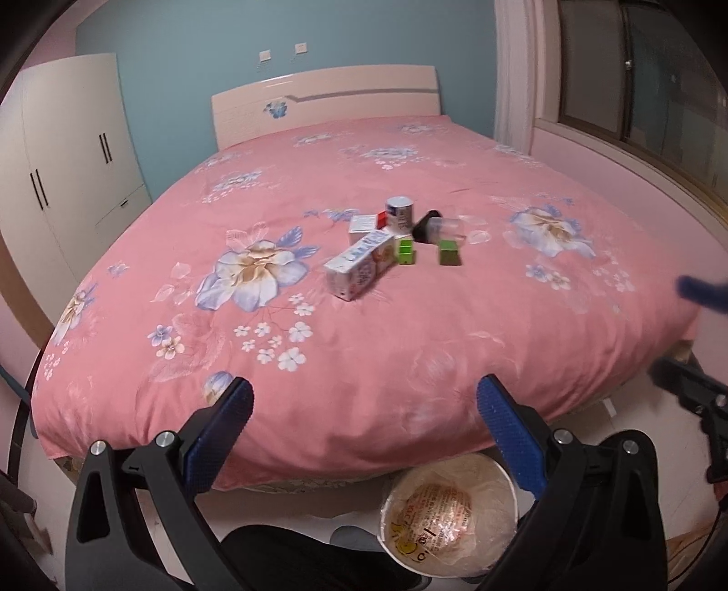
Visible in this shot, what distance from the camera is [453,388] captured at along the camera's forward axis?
0.946ft

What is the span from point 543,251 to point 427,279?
0.248m

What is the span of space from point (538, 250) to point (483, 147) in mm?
871

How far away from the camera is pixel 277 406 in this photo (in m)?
0.275

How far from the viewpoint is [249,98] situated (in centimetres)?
154.5

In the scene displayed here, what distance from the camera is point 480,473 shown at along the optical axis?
0.445 metres

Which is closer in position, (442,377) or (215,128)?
(442,377)

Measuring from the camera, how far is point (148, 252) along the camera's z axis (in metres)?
0.561

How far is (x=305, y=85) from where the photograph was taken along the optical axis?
1.573 meters

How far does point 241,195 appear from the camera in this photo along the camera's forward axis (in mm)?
760

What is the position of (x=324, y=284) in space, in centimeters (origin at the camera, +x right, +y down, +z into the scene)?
(-6.1, -2.6, 39.5)

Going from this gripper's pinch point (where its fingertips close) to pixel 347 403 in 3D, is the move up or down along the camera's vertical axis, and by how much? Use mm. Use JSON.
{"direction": "down", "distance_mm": 73}

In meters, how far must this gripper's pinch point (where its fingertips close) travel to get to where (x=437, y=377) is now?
0.185

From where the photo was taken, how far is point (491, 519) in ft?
1.280

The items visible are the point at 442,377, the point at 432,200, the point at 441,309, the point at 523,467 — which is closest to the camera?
the point at 523,467

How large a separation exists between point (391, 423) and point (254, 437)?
15.2cm

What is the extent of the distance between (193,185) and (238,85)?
1.234 m

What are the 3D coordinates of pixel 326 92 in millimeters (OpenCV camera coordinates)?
(-303, -1567, 1638)

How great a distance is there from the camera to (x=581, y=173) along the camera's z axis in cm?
122.7

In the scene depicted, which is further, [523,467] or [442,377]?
[442,377]

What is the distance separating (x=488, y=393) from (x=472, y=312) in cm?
25.6

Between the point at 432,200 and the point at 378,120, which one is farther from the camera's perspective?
the point at 378,120

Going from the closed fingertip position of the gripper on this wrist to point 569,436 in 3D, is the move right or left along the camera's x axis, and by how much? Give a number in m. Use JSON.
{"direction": "right", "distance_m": 0.063}

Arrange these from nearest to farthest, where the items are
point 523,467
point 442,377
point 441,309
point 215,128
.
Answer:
point 523,467
point 442,377
point 441,309
point 215,128

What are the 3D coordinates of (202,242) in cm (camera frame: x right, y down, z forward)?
(-37.8, -13.8, 54.8)

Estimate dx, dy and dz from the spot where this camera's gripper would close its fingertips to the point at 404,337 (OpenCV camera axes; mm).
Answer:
(43, 6, 188)

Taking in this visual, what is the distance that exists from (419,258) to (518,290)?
161 mm
